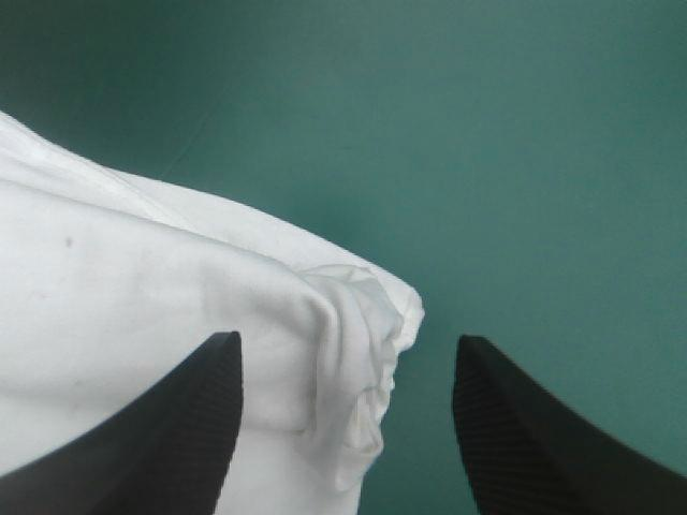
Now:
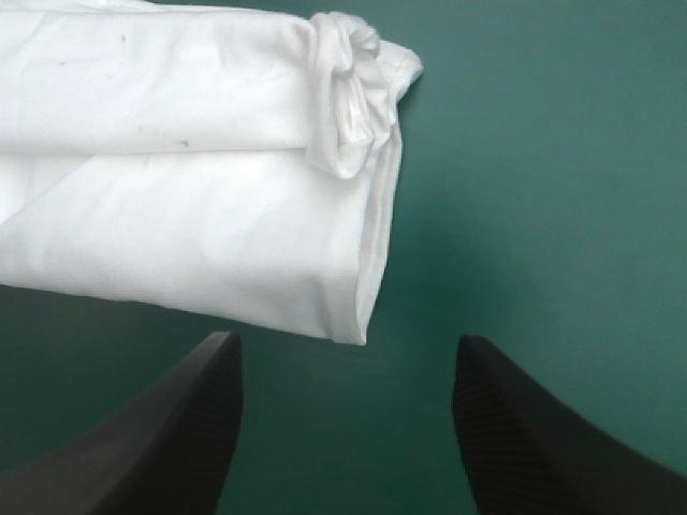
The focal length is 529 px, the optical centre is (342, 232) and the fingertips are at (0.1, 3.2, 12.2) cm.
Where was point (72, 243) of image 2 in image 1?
out of view
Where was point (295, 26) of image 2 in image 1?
[311, 301]
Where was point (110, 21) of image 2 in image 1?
[53, 212]
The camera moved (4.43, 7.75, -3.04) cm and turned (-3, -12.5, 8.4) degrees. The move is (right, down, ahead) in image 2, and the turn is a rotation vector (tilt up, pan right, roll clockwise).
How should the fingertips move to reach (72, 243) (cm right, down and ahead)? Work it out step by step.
Match in image 1: out of view, so can't triangulate
Depth ≈ 20.8 cm
Right of the camera = (x − centre x) × depth / focal length = (72 − 342) × 20.8 / 529 = -10.6 cm
Down from the camera = (y − centre y) × depth / focal length = (243 − 232) × 20.8 / 529 = 0.4 cm
Offset = (right, down, depth) − fingertips = (-10.6, 0.4, 20.8) − (0.1, 3.2, 12.2) = (-10.7, -2.8, 8.6) cm
Between the fingers? no
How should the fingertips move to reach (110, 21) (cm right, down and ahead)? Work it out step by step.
Match in image 1: (53, 212)
Lens distortion: small
Without the rotation = (53, 212) rotated by (3, 12.5, -8.4) degrees = (186, 218)
Shift in y = 218 − 21 = 197 px
Pixels from centre = 218 − 232 = -14 px
Depth = (focal length × move down − pixels from centre × move ahead) / shift = (529 × 7.75 − (-14) × (-3.04)) / 197 = (4099.75 − 42.56) / 197 = 4057.19 / 197 = 20.6 cm
Right of the camera ≈ -8.9 cm
Down from the camera ≈ -8.1 cm
Offset = (right, down, depth) − fingertips = (-8.9, -8.1, 20.6) − (0.1, 3.2, 12.2) = (-9.0, -11.3, 8.4) cm
Between the fingers? no
